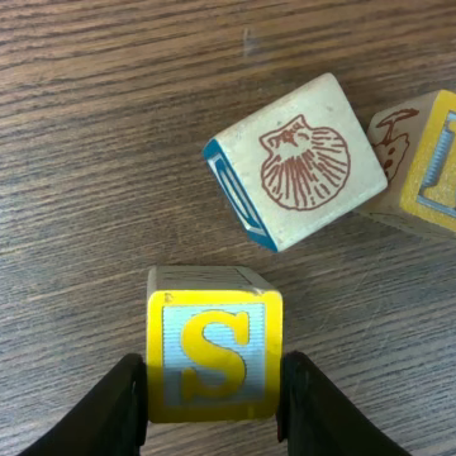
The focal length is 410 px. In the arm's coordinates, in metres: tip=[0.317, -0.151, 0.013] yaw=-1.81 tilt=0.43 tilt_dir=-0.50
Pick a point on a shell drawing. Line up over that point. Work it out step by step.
Shell drawing: pixel (294, 176)
Where the gripper would land: (214, 374)
Gap right in the image ≈ 0.017 m
Gap up in the image ≈ 0.045 m
Image right, in the arm's axes = (cos(yaw), sin(yaw)) = (cos(-1.81), sin(-1.81)) = (-0.237, -0.972)
Image up, in the arm's axes = (-sin(yaw), cos(yaw)) = (0.972, -0.237)
Move = gap right · image right + gap up · image up = 0.017 · (-0.237, -0.972) + 0.045 · (0.972, -0.237) = (0.040, -0.027) m
New position = tip + move = (0.317, -0.151) + (0.040, -0.027) = (0.357, -0.178) m
Distance to move = √(0.040² + (-0.027)²) = 0.048 m
Lined up already (within 0.02 m)? 0.048 ≥ 0.02, so no
